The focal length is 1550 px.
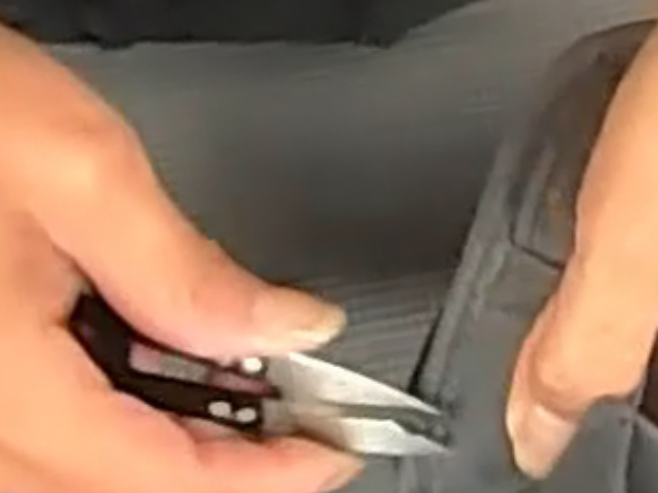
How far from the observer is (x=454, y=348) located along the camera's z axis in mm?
277

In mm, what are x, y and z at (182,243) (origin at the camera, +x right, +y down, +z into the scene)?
(-24, 0, 272)

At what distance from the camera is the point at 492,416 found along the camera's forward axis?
27.6 cm

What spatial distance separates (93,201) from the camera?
260mm

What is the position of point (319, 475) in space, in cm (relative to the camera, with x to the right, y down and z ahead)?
(-0.2, 4.0, 27.3)

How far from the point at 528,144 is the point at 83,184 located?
7.7cm

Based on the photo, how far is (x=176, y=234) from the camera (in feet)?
0.889

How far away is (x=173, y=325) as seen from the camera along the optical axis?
272 millimetres

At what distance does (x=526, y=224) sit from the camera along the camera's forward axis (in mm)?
274

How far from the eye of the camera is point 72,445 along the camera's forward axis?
0.811 ft

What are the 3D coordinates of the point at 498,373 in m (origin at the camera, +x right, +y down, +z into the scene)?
(0.030, 0.023, 0.276)

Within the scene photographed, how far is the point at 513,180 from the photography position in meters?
0.275

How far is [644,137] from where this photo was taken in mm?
239
